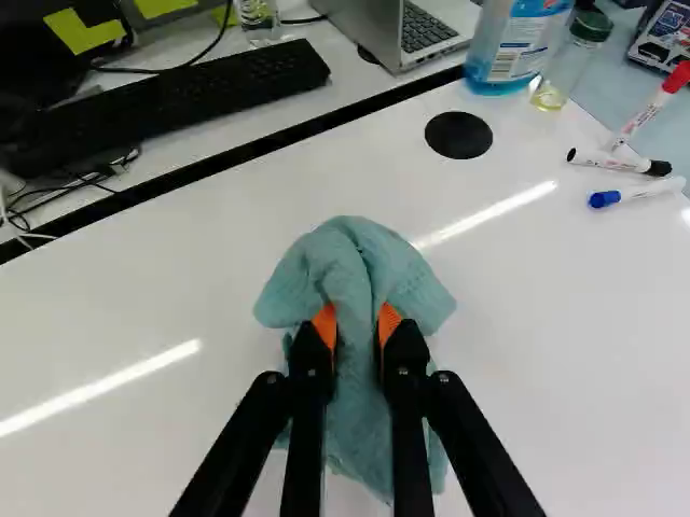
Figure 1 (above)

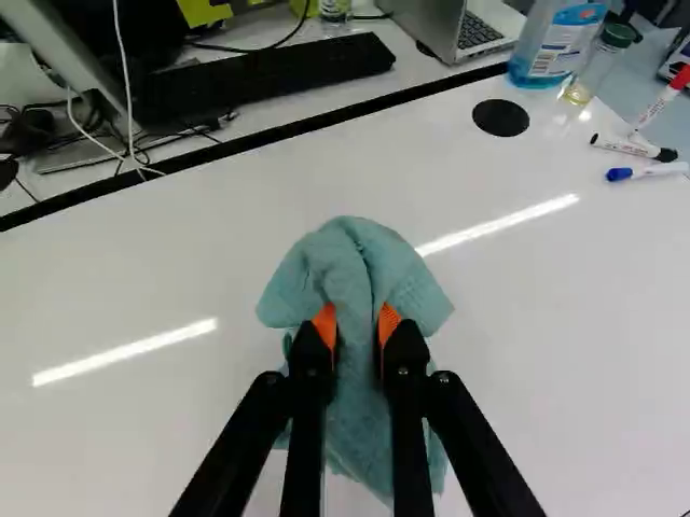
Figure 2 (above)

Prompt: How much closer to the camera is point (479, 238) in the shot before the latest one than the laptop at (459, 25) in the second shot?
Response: 0.112 m

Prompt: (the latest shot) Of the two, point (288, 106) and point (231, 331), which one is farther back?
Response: point (288, 106)

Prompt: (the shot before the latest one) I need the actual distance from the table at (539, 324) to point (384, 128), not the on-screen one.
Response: ~0.306 m

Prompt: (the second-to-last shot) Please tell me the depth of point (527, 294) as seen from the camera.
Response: ~0.259 m

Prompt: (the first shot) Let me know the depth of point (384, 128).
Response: ~0.358 m

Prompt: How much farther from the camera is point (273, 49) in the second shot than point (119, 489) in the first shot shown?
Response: 0.259 m

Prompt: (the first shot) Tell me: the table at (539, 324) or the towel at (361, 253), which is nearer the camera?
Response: the towel

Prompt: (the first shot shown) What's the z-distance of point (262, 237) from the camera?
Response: ~0.296 m

